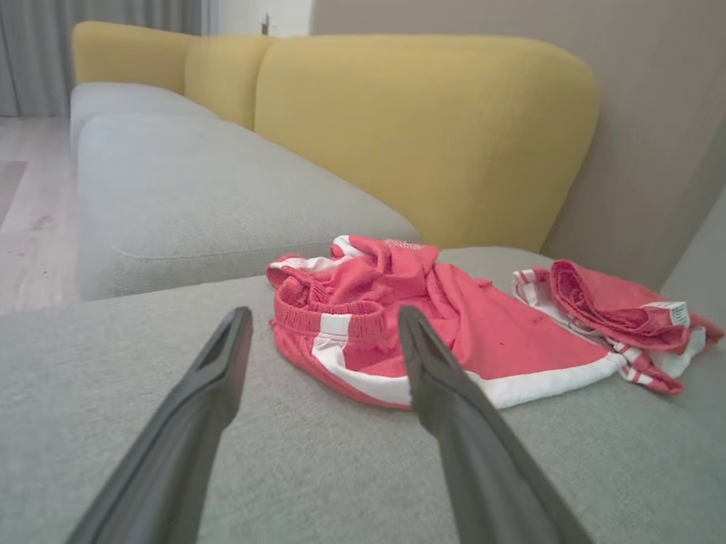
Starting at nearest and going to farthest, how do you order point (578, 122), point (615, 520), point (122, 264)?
point (615, 520), point (122, 264), point (578, 122)

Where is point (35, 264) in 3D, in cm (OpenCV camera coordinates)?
(-88.8, -2.2, 89.5)

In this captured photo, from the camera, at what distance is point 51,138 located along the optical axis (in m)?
2.005

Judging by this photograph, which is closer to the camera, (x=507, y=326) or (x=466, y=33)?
(x=507, y=326)

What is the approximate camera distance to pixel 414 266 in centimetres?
37.0

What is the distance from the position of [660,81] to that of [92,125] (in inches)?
54.25

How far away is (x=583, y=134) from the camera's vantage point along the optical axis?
2.448ft

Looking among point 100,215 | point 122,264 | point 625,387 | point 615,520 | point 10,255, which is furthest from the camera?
point 10,255

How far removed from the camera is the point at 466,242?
733mm

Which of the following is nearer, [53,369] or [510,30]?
[53,369]

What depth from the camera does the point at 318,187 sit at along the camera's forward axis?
0.735 metres

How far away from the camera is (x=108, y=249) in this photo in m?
0.438

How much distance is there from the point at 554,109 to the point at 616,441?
59.0 centimetres

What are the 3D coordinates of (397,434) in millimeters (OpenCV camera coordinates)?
(19, 93, 209)

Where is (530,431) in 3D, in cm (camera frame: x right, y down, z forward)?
(10.4, 9.9, 23.6)

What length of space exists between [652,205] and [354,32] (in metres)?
1.161

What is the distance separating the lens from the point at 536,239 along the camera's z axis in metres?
0.843

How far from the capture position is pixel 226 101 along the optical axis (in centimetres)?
160.9

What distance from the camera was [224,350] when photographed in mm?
82

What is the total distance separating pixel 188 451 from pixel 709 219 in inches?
38.31

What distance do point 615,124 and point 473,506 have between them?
909mm

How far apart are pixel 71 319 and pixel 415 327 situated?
0.925ft

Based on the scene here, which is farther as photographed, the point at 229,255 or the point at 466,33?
the point at 466,33
